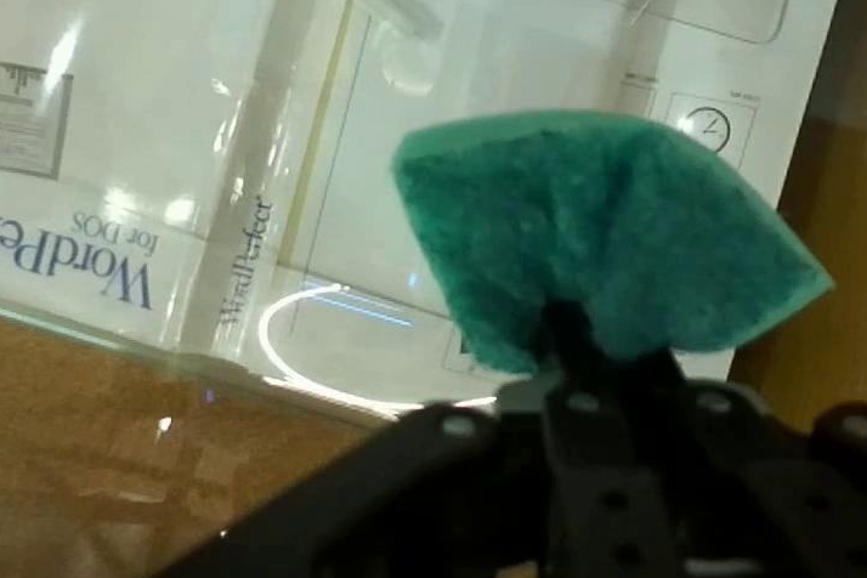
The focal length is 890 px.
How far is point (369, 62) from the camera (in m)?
0.35
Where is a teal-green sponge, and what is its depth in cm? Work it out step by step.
Pixel: (619, 214)
Edge pixels: (598, 112), (627, 358)
Size in pixels = √((627 - 598)² + (358 - 112)²) = 248 px
Real size ≈ 4.3 cm
Depth = focal length × real size / size in pixels = 890 × 4.3 / 248 = 15.4 cm
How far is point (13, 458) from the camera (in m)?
0.36
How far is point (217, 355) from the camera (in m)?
0.35
